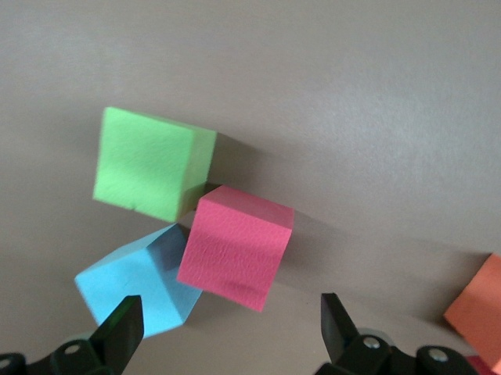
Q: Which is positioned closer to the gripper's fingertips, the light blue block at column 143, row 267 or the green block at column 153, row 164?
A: The light blue block.
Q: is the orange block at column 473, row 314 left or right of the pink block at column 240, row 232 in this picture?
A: Right.
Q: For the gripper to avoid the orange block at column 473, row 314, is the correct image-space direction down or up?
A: Up.
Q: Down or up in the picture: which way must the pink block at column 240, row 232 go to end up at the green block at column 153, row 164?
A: Up.
